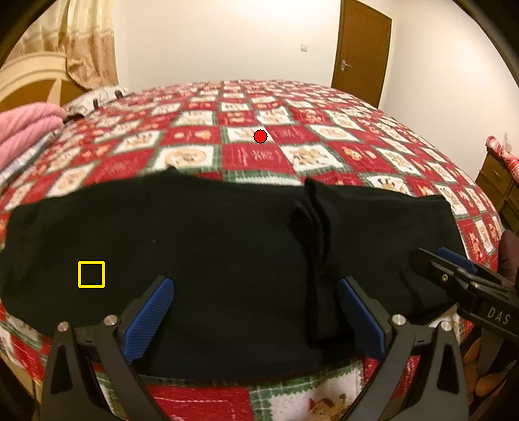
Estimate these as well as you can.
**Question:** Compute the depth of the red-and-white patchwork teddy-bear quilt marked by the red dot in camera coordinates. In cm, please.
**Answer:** 31.2

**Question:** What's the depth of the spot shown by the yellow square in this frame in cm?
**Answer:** 10.5

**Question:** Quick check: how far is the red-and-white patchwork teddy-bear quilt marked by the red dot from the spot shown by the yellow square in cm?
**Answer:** 30.4

